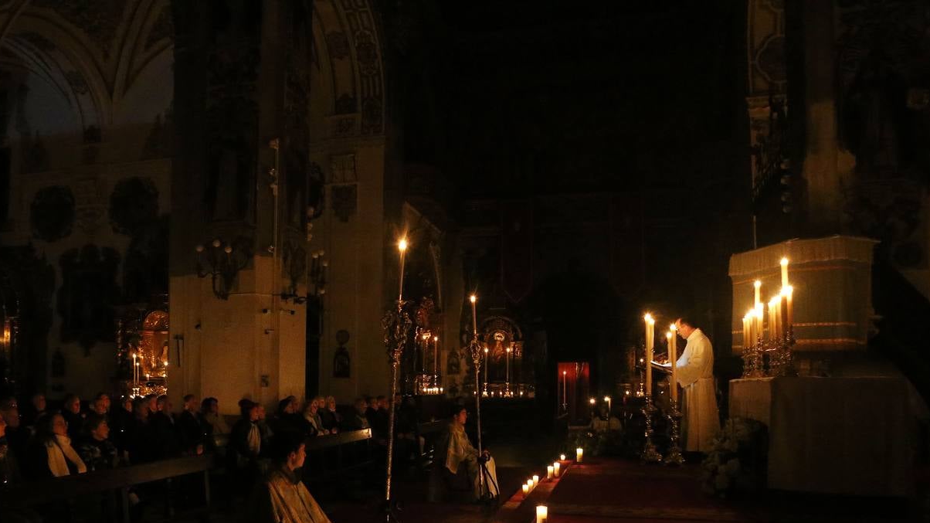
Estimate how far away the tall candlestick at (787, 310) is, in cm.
605.5
